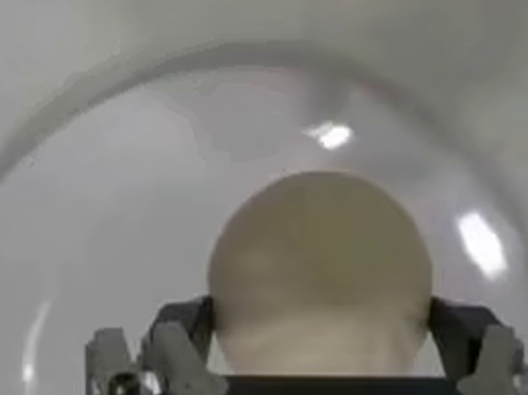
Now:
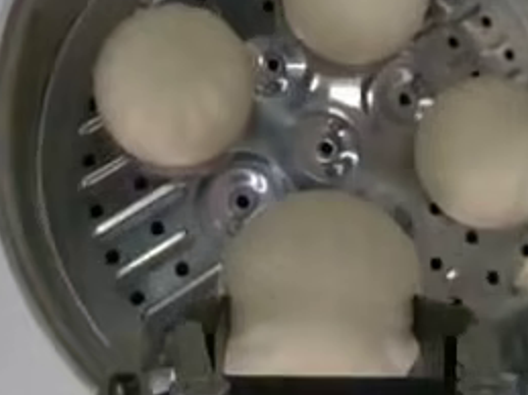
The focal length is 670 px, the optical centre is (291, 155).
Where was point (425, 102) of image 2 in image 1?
out of view
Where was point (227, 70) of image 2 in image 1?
out of view
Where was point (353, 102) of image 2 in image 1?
out of view
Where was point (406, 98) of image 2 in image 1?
out of view
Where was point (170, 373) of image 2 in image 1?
on the gripper
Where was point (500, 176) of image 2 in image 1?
out of view
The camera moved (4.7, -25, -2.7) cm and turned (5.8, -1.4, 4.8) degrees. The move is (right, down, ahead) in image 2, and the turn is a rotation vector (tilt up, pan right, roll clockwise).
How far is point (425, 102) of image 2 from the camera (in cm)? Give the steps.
Same point in image 1: out of view, so can't triangulate
Depth ~ 35.4 cm
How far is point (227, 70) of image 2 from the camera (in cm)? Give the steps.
Same point in image 1: out of view, so can't triangulate
Depth ~ 30.5 cm
